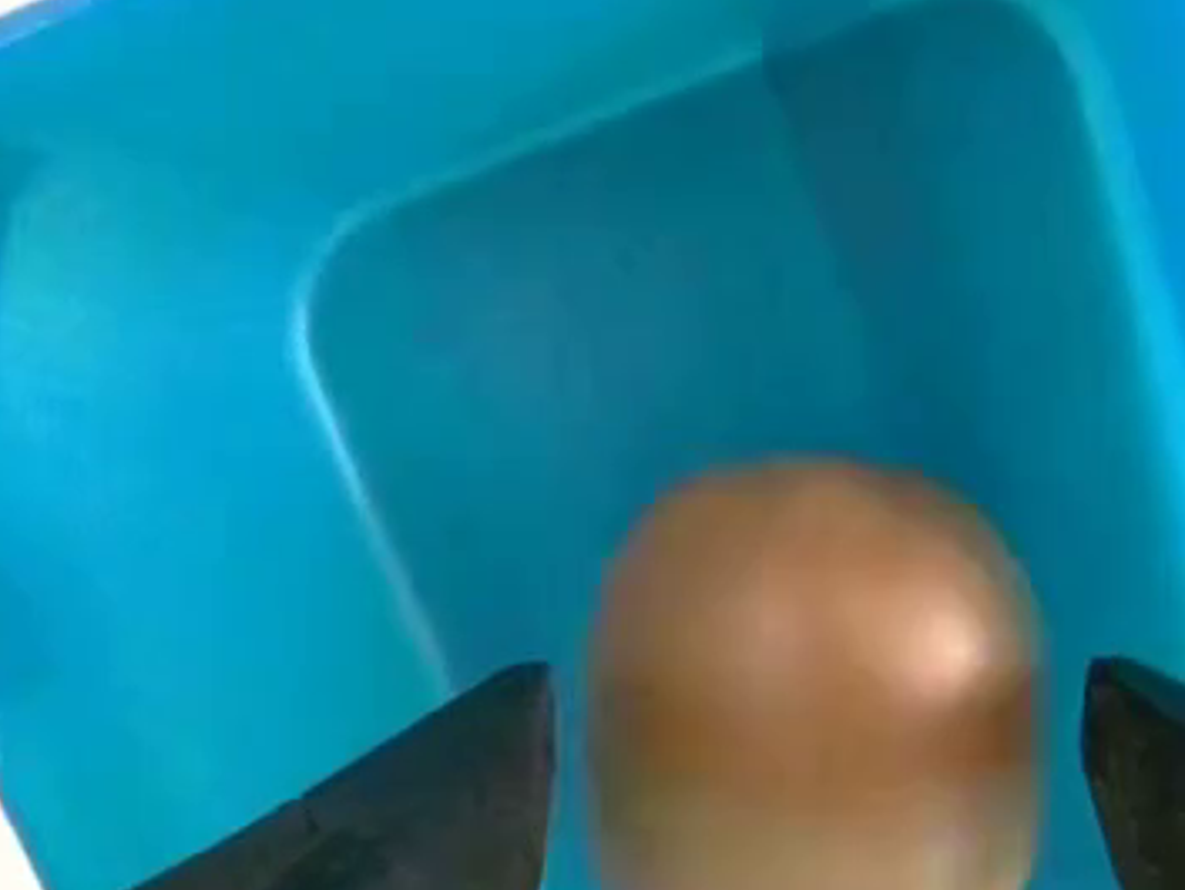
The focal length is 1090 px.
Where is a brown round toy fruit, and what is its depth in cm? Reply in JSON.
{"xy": [817, 683], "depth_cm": 10.3}
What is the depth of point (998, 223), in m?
0.137
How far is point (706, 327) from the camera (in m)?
0.143
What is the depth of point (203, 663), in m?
0.117
